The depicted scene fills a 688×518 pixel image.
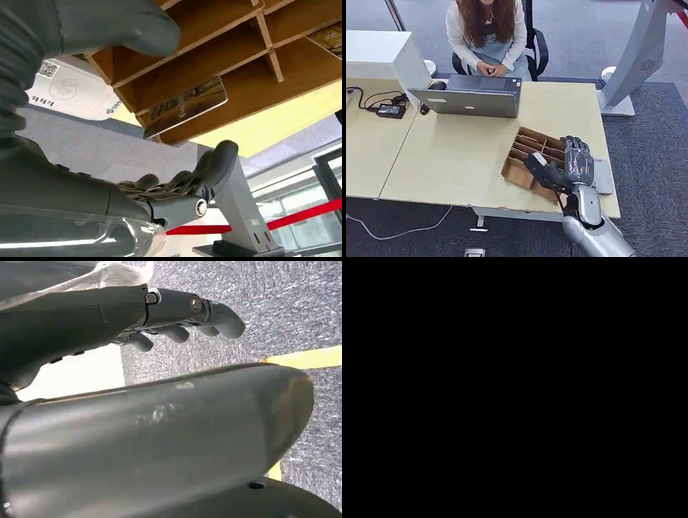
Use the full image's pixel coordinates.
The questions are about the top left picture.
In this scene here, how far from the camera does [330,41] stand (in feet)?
0.404

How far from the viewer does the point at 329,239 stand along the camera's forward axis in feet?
8.066

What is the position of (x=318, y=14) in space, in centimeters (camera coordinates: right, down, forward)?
(9.0, -6.9, 13.6)

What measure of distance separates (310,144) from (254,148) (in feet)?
7.105

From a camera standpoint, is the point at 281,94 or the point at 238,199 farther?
the point at 238,199

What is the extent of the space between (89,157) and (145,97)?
6.247ft

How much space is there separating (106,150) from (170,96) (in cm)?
180.9

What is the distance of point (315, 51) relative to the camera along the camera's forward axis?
0.507 ft

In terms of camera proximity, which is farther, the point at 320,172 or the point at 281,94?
the point at 320,172

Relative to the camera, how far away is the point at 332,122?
2.010 m

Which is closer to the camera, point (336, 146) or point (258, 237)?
point (258, 237)

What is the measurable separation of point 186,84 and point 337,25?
0.319 feet

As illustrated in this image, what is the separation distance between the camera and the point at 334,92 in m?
0.406

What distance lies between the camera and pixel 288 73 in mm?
157

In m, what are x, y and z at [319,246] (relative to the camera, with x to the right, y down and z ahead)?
(1.677, 1.323, 2.499)

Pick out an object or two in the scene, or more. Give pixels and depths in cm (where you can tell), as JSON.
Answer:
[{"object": "card", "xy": [184, 107], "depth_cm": 14.6}, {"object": "windows", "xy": [329, 182]}]

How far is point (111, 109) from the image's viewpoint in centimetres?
30.7

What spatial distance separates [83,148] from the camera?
1821 mm
